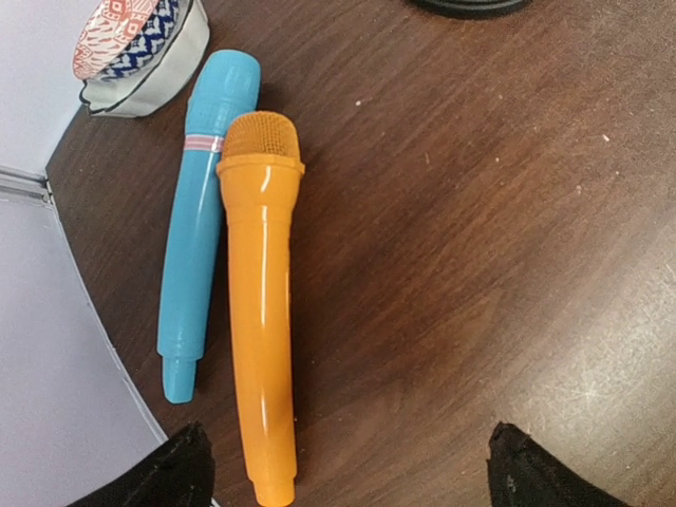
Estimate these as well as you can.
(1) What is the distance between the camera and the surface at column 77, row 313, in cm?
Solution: Roughly 30.1 cm.
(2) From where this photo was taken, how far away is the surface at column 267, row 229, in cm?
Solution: Roughly 18.1 cm.
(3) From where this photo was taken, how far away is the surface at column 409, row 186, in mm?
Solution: Roughly 194 mm.
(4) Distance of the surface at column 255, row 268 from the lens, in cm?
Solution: Roughly 18.1 cm.
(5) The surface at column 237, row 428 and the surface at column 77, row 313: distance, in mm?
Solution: Roughly 234 mm.
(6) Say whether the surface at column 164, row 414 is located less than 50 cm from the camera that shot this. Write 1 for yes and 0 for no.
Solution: 1
